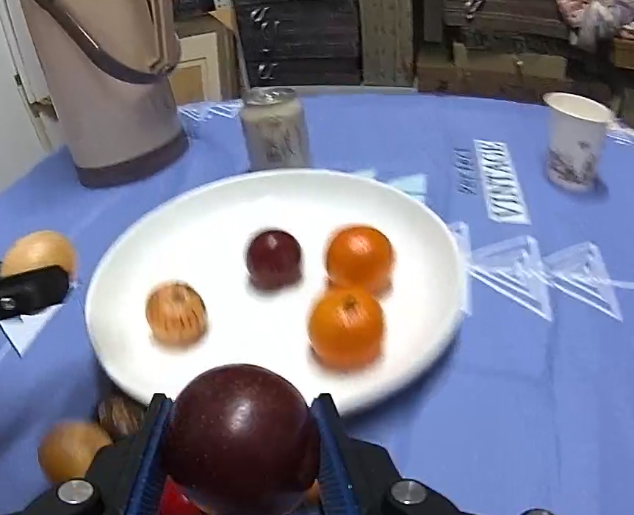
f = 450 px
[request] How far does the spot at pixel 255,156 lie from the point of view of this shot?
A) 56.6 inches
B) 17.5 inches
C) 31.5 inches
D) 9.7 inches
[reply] B
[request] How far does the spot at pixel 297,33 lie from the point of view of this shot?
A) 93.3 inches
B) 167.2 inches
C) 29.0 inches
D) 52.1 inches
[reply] D
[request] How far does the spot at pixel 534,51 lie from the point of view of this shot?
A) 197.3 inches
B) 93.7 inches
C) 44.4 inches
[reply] C
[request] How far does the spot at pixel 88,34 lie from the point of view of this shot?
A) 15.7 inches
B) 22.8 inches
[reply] A
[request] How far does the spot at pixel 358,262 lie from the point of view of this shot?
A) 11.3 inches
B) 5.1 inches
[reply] A
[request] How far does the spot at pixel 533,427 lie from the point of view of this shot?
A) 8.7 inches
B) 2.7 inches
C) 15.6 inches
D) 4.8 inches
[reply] A
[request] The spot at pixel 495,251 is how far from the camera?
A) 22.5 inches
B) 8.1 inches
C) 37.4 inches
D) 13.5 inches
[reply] D
